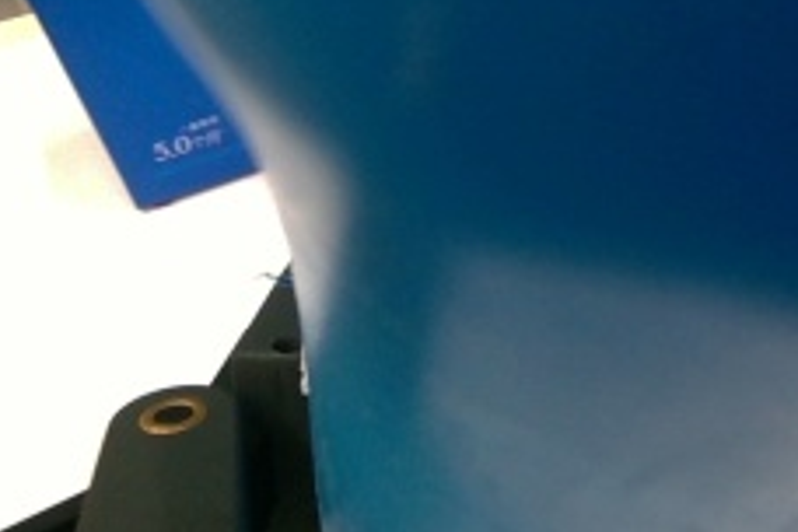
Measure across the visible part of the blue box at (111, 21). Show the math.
Actual span ≈ 4.0 cm
Edge pixels: (57, 51), (143, 4)
Apparent span = √((143 - 57)² + (51 - 4)²) = 98 px
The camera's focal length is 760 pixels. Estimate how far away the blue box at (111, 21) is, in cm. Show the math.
Depth = focal length × actual span / apparent span = 760 × 4.0 / 98 = 31.0 cm
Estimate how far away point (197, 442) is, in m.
0.07
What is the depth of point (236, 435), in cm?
7.5
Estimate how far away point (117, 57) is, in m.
0.33
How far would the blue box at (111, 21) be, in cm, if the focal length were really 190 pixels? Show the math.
Depth = focal length × actual span / apparent span = 190 × 4.0 / 98 = 7.8 cm
